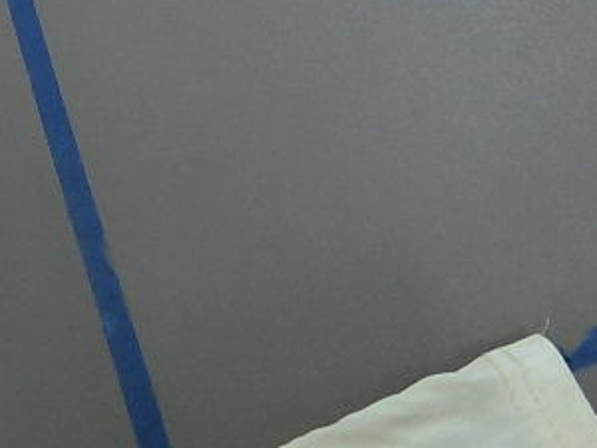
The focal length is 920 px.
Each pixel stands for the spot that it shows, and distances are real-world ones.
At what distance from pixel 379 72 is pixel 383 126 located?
0.81 inches

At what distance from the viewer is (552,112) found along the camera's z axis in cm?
31.1

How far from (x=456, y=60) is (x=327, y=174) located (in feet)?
0.20

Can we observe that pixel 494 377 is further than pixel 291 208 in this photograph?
No

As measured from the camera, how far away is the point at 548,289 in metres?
0.30

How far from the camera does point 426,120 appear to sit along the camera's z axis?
31.6 centimetres

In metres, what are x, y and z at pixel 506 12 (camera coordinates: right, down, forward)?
(0.073, -0.075, 0.323)

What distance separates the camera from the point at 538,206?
0.30 meters

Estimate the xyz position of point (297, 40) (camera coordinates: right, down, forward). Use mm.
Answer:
(0, -66, 330)

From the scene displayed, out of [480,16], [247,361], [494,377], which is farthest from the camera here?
[480,16]

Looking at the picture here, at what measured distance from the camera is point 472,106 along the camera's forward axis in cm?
31.5

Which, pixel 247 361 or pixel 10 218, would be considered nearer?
pixel 247 361

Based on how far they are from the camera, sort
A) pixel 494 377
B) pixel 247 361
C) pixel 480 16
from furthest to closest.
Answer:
1. pixel 480 16
2. pixel 247 361
3. pixel 494 377

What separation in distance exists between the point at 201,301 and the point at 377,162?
76 millimetres

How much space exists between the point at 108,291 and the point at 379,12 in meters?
0.14

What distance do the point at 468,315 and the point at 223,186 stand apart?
3.66 inches

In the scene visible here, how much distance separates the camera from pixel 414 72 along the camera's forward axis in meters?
0.32

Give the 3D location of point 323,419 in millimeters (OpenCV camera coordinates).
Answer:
(8, 61, 294)

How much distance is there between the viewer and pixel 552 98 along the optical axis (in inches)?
12.31

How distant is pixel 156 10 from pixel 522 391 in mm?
187

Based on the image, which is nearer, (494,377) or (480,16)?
(494,377)

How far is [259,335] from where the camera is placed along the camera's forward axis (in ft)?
0.99

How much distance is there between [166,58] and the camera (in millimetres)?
335
